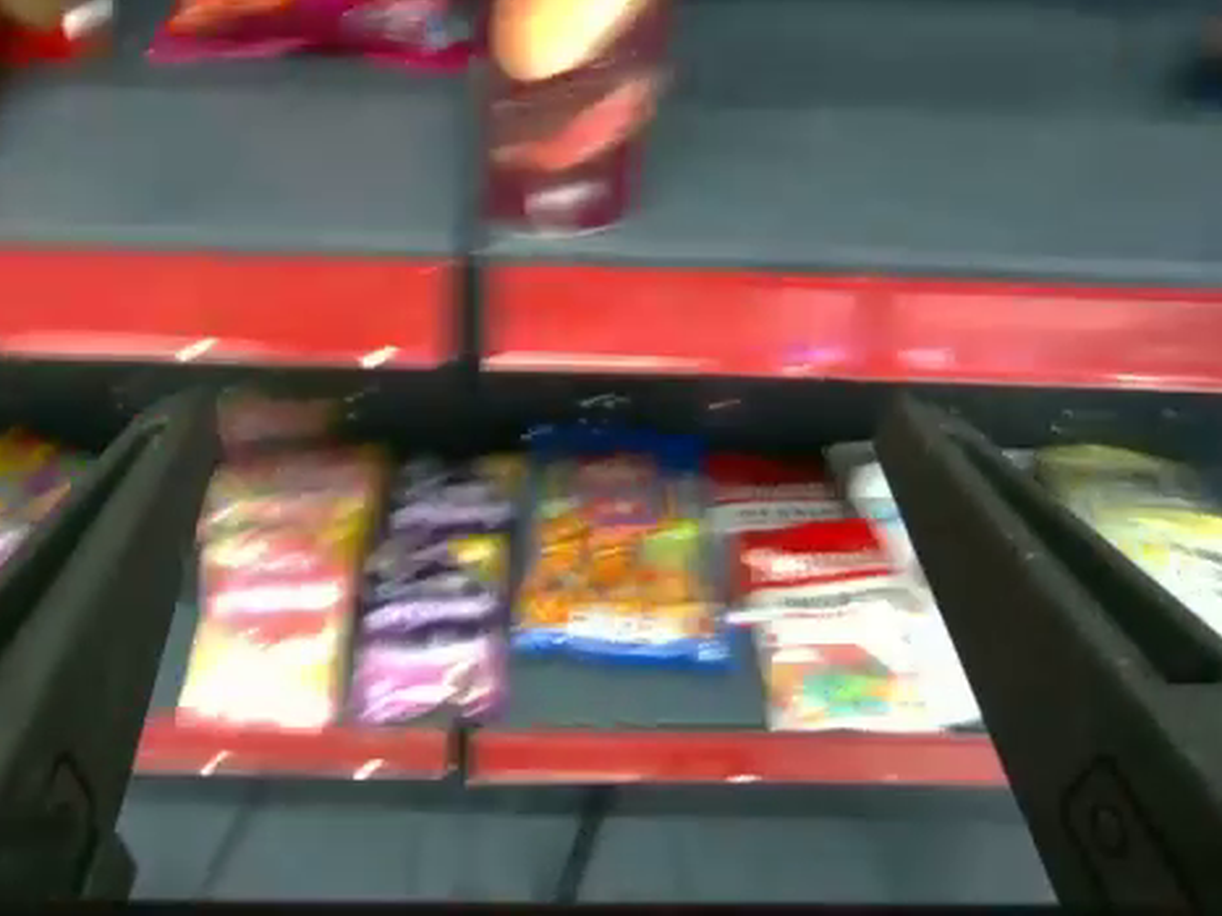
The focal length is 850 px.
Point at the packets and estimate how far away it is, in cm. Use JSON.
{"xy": [435, 590], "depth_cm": 68.5}
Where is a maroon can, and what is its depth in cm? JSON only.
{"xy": [574, 92], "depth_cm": 29.6}
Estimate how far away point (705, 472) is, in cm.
78.5
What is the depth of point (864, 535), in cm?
70.2
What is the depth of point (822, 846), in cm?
96.8
